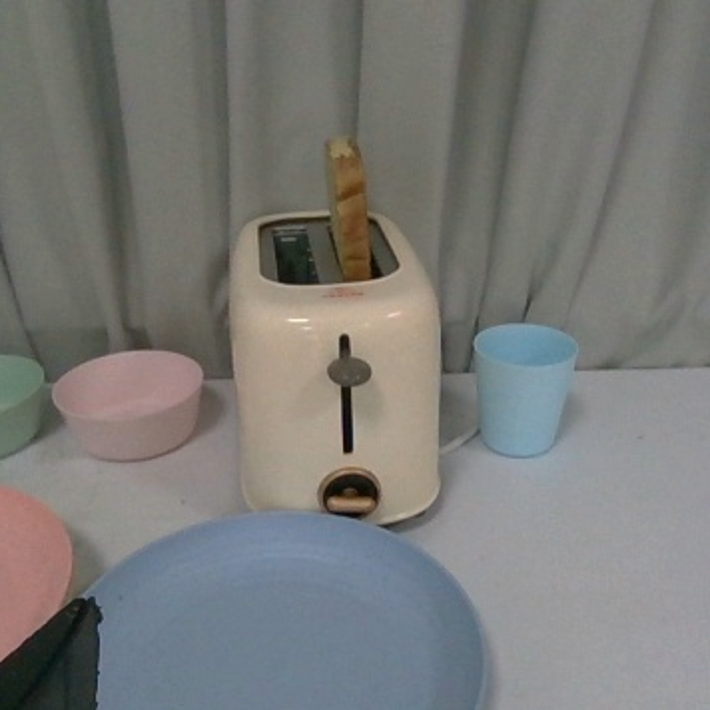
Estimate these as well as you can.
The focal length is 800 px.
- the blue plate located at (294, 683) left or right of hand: left
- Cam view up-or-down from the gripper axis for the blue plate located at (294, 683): down
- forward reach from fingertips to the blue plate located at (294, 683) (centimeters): 21.9
